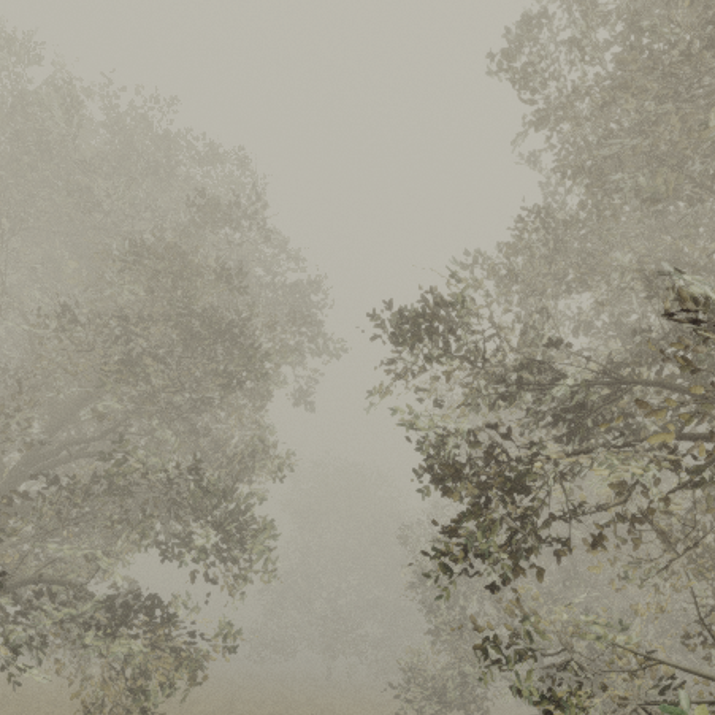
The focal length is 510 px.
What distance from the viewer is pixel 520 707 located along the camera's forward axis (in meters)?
31.8

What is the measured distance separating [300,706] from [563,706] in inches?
868

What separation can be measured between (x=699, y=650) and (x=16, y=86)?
26.3 m

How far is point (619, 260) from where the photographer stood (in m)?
7.11

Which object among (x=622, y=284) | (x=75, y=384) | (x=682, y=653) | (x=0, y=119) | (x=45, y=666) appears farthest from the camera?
(x=45, y=666)

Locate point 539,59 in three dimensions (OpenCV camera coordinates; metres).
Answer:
(2.53, -4.08, 6.83)

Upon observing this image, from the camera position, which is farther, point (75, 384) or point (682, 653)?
point (682, 653)

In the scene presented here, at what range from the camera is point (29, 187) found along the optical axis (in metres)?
13.1

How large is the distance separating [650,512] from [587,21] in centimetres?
529

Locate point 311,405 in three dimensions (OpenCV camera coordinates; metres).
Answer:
(-1.43, 1.57, 16.71)

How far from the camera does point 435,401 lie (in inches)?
268

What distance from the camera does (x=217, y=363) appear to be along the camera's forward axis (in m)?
10.5

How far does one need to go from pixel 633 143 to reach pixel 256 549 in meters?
8.35

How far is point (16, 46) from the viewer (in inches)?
447

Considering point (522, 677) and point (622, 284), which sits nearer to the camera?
point (622, 284)

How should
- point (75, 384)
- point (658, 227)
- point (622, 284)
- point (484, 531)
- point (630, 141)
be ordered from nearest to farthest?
point (484, 531)
point (630, 141)
point (622, 284)
point (658, 227)
point (75, 384)

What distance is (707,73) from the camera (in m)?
4.98

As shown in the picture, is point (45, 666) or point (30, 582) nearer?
point (30, 582)

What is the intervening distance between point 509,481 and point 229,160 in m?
11.3

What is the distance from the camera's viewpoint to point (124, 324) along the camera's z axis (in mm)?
10138
